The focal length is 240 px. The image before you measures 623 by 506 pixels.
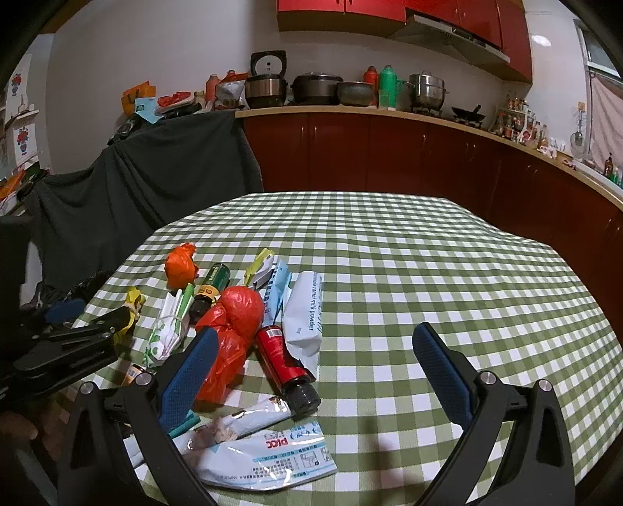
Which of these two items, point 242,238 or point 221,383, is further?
point 242,238

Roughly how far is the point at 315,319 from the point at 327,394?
0.058 m

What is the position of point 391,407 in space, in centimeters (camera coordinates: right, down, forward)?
(5.4, 10.3, 14.0)

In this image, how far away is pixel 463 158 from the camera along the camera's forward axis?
125.2cm

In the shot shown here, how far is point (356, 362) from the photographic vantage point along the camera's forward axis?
17.3cm

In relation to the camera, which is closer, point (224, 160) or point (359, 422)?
point (359, 422)

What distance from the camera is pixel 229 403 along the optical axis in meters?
0.142

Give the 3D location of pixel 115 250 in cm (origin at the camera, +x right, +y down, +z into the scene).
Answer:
(-126.9, -6.8, 112.0)

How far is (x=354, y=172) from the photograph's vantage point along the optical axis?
1.301m

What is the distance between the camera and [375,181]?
4.377ft

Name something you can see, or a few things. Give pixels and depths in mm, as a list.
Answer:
- blue-and-white pouch (269, 459): 99 mm
- white milk powder bag (306, 311): 183 mm
- red bottle (284, 362): 151 mm

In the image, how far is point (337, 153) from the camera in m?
1.233

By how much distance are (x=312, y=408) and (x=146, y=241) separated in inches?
14.14

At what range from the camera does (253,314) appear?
17.2 cm

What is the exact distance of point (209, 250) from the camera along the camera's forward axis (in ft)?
0.963

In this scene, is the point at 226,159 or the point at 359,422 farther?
the point at 226,159

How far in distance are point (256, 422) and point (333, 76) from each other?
1586 mm

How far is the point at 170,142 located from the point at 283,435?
1.498m
